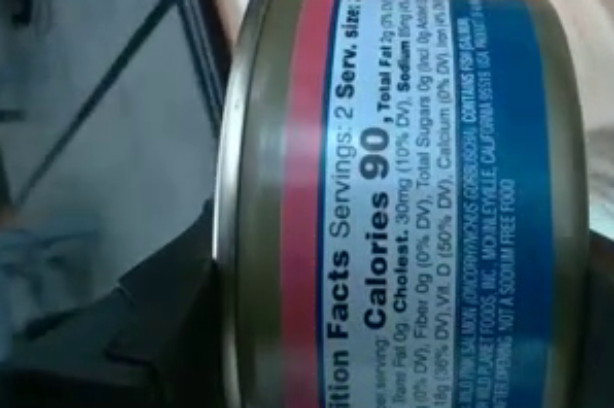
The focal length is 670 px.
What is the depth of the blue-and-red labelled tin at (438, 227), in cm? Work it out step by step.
Actual size ≈ 4.6 cm
Edge pixels: (217, 223), (586, 230)
Size in pixels = √((586 − 217)² + (230 − 223)²) = 369 px
Distance from the camera = focal length × actual size / size in pixels = 670 × 4.6 / 369 = 8.4 cm
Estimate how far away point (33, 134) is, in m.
3.808
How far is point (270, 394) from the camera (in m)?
0.085
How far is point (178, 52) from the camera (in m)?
2.456
